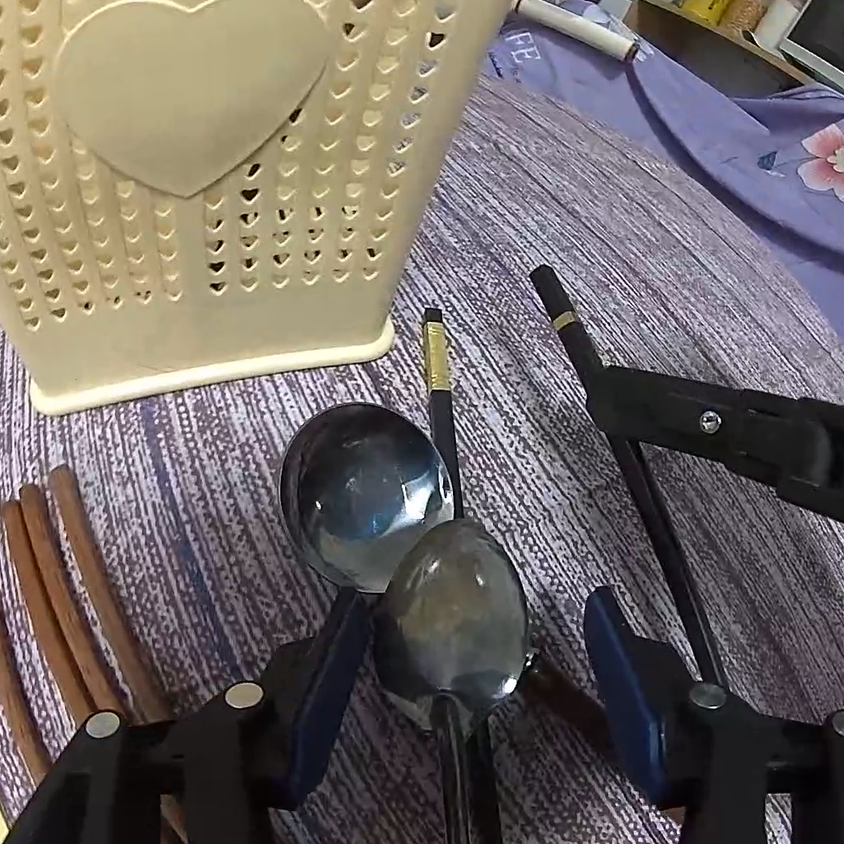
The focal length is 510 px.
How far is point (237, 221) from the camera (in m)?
0.103
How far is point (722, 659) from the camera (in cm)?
14.8
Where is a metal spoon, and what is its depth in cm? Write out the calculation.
Pixel: (366, 482)
Endpoints: (300, 554), (417, 428)
Size in the image = √((417 − 300)² + (554 − 428)²) = 172 px
Real size ≈ 4.2 cm
Depth = focal length × real size ÷ size in the image = 510 × 4.2 ÷ 172 = 12.5 cm
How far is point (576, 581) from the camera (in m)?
0.148
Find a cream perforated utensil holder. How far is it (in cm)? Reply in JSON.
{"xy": [192, 145], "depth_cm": 7.9}
